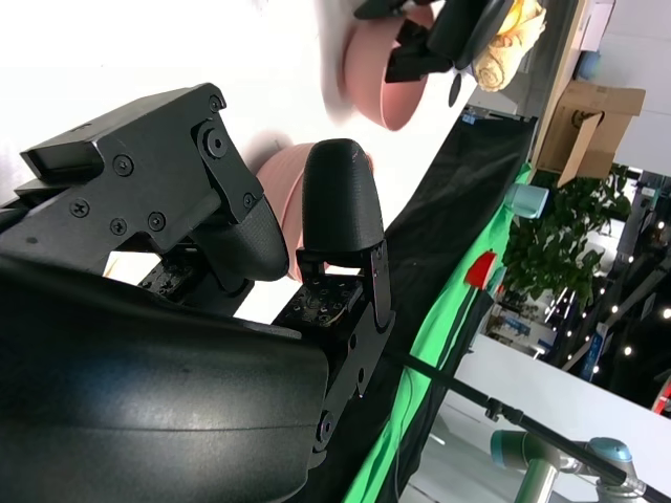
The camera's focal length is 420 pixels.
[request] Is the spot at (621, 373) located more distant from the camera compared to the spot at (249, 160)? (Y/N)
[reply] Y.
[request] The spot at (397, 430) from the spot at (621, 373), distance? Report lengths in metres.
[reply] Around 4.50 metres.
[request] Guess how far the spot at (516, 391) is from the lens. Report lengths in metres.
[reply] Its depth is about 1.74 metres.
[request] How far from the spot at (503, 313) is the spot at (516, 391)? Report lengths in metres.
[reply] Somewhere around 3.23 metres.
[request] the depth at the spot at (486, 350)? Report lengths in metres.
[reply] Maybe 1.83 metres.
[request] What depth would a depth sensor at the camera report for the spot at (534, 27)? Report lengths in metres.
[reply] It's roughly 0.63 metres from the lens.
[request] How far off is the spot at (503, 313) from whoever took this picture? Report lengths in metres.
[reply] Somewhere near 4.75 metres.
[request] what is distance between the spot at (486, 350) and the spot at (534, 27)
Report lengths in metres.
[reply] I get 1.47 metres.
